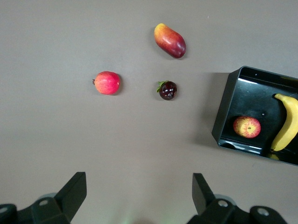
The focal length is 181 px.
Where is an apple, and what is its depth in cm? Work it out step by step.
Location: (246, 127)
Opposite edges: (244, 137), (249, 116)
Apparent size = √((249 − 244)² + (137 − 116)²) = 22 px
Physical size ≈ 6.6 cm
Distance = focal length × physical size ÷ apparent size = 181 × 6.6 ÷ 22 = 54.3 cm
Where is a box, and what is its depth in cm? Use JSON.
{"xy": [223, 117], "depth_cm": 53.5}
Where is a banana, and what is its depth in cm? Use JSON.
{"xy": [285, 124], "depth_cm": 59.6}
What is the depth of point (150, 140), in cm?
64.5
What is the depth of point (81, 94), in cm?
63.4
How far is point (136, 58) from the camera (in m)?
0.605
